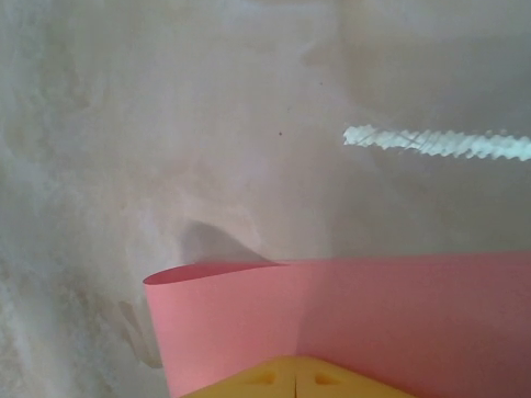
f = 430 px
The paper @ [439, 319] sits 4 cm from the gripper's fingertips.
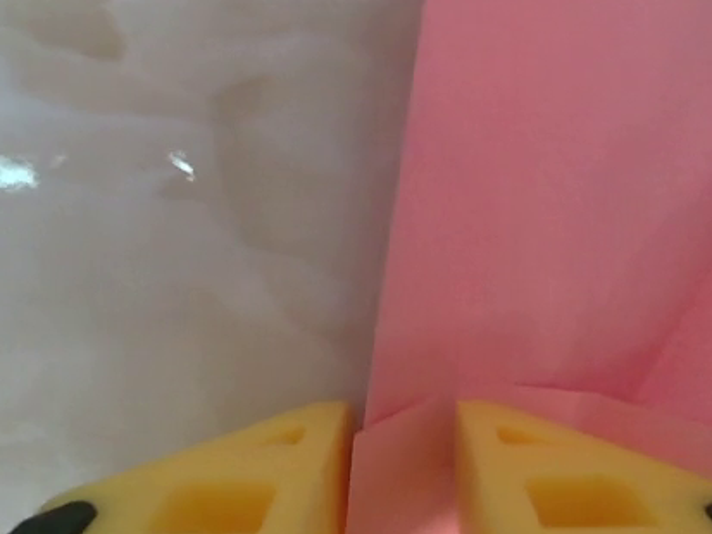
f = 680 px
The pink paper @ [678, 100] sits 6 cm from the gripper's fingertips.
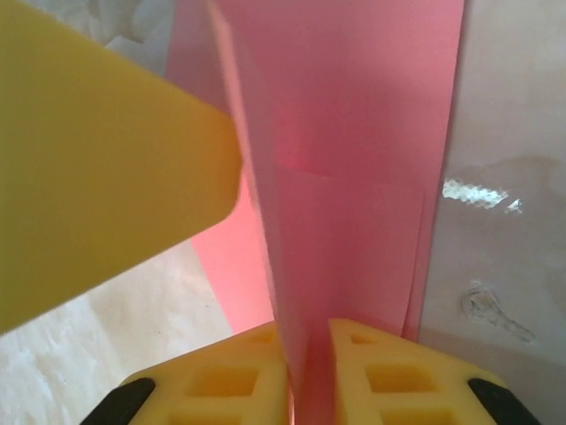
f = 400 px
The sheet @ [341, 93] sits 6 cm from the gripper's fingertips.
